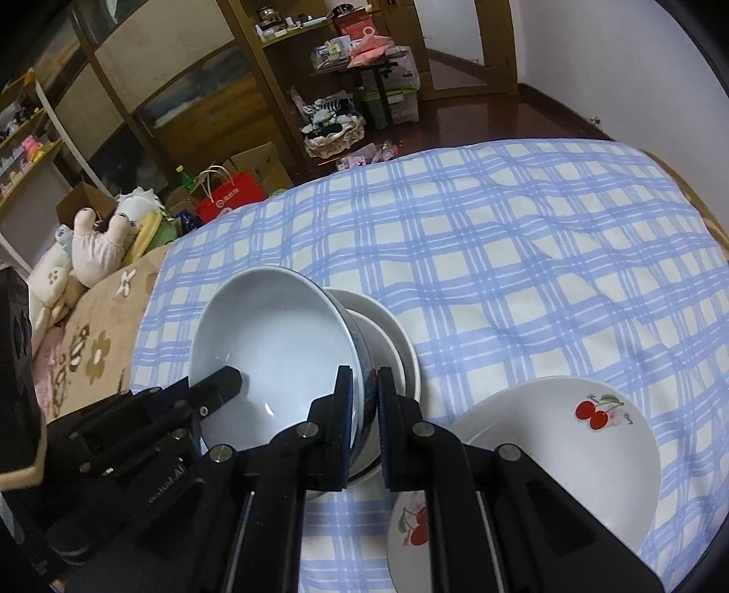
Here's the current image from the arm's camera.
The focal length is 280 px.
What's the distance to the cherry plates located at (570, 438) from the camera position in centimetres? 13.5
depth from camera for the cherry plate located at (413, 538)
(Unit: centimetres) 12.6
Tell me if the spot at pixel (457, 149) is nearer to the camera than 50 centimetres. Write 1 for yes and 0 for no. 1
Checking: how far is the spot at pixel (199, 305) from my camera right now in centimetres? 32.6
